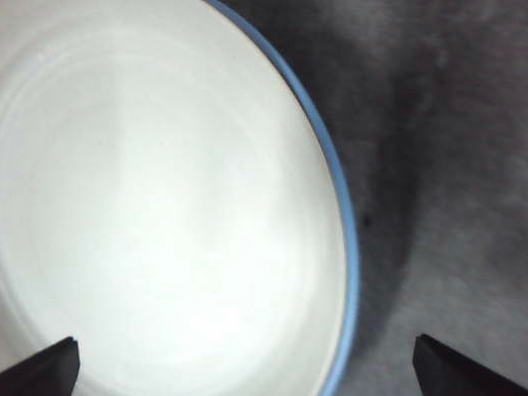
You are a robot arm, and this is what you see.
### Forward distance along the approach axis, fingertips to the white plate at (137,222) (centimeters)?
~9.0cm

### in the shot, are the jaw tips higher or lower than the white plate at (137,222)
lower

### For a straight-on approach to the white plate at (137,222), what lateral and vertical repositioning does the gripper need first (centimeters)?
5.0cm to the left; 0.6cm up

